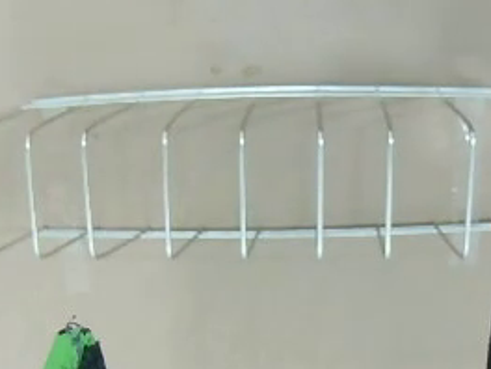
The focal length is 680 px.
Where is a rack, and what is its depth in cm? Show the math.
Pixel: (382, 116)
Edges: (251, 255), (252, 87)
Size in the image = √((252 - 251)² + (255 - 87)²) = 168 px
Physical size ≈ 10.7 cm
Distance = focal length × physical size / size in the image = 680 × 10.7 / 168 = 43.3 cm
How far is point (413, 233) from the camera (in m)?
0.429
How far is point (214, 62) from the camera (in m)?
0.408
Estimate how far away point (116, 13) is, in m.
0.402
